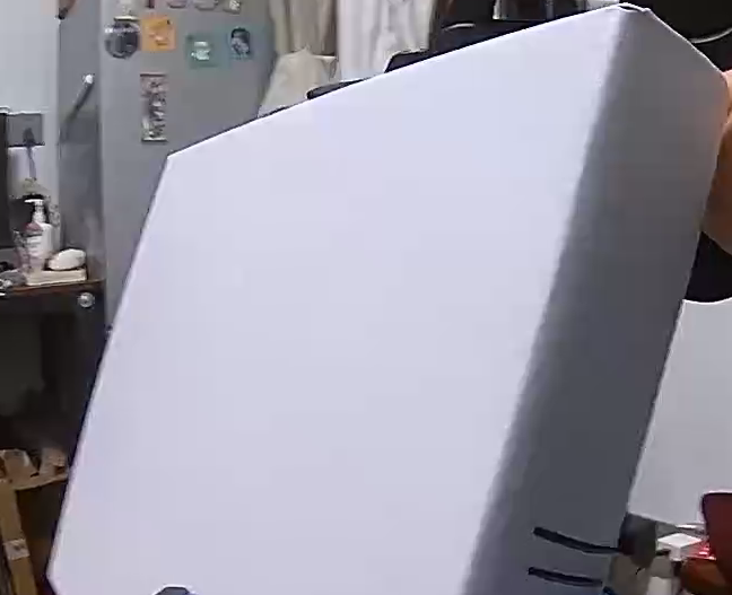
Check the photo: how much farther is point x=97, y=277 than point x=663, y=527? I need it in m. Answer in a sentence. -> Depth-wise, point x=97, y=277 exceeds point x=663, y=527 by 0.50 meters.
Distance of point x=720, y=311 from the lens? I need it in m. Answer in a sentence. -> From the viewpoint of this photo, point x=720, y=311 is 1.10 meters away.
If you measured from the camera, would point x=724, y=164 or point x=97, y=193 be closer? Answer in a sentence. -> In this photo, of point x=724, y=164 and point x=97, y=193, the one closer to the camera is point x=724, y=164.
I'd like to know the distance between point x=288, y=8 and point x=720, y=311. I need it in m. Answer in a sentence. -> The distance of point x=288, y=8 from point x=720, y=311 is about 1.08 meters.
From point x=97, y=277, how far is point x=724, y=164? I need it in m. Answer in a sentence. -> Point x=97, y=277 and point x=724, y=164 sit about 1.63 meters from each other.
